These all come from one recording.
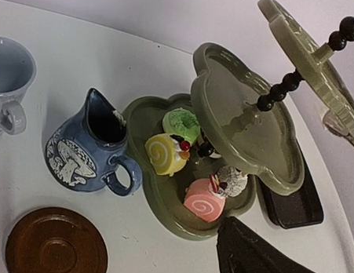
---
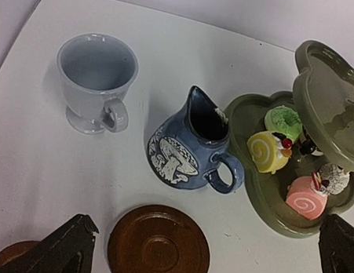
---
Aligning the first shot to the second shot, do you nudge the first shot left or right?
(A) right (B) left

A

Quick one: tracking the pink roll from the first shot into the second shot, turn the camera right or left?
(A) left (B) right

B

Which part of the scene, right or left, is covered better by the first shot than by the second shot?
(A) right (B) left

A

